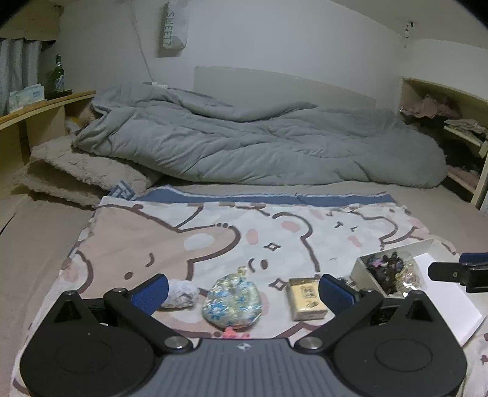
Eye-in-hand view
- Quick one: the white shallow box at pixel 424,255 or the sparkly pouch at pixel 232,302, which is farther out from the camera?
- the white shallow box
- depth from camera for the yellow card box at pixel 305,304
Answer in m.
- ~0.332 metres
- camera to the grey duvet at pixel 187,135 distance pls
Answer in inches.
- ~27.6 inches
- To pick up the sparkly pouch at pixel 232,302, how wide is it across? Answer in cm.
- ~9.3 centimetres
